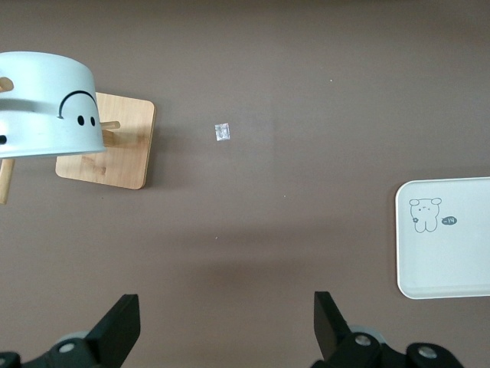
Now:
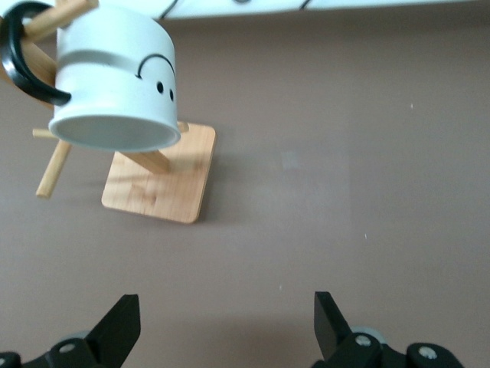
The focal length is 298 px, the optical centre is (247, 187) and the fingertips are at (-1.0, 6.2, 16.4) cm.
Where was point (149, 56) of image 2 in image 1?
[67, 96]
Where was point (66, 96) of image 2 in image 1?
[3, 138]
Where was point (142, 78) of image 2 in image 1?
[63, 118]
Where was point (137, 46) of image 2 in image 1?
[54, 91]
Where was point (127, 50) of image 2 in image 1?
[46, 96]
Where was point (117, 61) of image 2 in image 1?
[39, 107]
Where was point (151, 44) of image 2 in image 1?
[66, 85]
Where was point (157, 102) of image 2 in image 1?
[80, 134]
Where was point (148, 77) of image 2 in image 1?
[69, 115]
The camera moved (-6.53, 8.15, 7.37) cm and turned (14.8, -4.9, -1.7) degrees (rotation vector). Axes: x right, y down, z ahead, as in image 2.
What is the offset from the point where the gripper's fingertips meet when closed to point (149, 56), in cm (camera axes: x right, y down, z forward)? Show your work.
Match in image 1: (67, 96)
Lens distortion: small
With the camera's turn undone = (67, 96) rotated by (-14.8, 4.9, 1.7) degrees = (108, 173)
Parallax in y = 173 - 56 = 117 px
Pixels from centre = 173 - 187 = -14 px
Depth = (focal length * move down - pixels from centre * move ahead) / parallax = (298 * 8.15 - (-14) * 7.37) / 117 = (2428.7 - (-103.18)) / 117 = 2531.88 / 117 = 21.6 cm
Right of the camera = (x - centre x) * depth / focal length = (149 - 247) * 21.6 / 298 = -7.1 cm
Down from the camera = (y - centre y) * depth / focal length = (56 - 187) * 21.6 / 298 = -9.5 cm
From the fingertips = (right, down, depth) - fingertips = (-7.1, -9.5, 21.6) - (-1.0, 6.2, 16.4) = (-6.1, -15.7, 5.2) cm
Between the fingers? no
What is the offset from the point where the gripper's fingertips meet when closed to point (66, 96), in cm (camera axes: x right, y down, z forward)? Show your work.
Match in image 1: (3, 138)
Lens distortion: small
With the camera's turn undone = (3, 138) rotated by (-14.8, 4.9, 1.7) degrees = (46, 210)
Parallax in y = 210 - 96 = 114 px
Pixels from centre = 210 - 187 = 23 px
Depth = (focal length * move down - pixels from centre * move ahead) / parallax = (298 * 8.15 - 23 * 7.37) / 114 = (2428.7 - 169.51) / 114 = 2259.19 / 114 = 19.8 cm
Right of the camera: about -12.2 cm
Down from the camera: about -6.1 cm
From the fingertips = (right, down, depth) - fingertips = (-12.2, -6.1, 19.8) - (-1.0, 6.2, 16.4) = (-11.2, -12.3, 3.4) cm
Between the fingers? no
